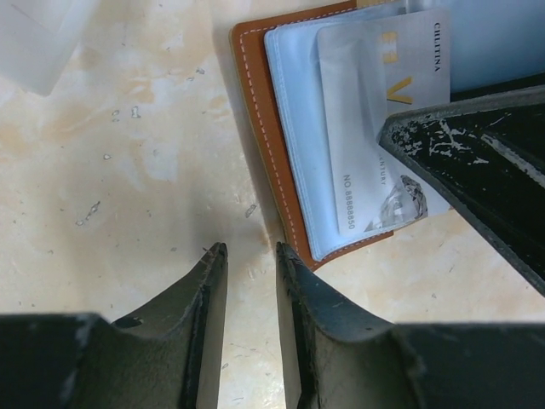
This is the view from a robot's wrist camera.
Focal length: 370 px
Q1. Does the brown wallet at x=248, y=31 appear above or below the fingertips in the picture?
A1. above

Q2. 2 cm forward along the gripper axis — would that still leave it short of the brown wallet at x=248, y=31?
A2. yes

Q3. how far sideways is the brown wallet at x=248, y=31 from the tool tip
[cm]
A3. 0.1 to the left

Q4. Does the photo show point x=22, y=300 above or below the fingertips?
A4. below

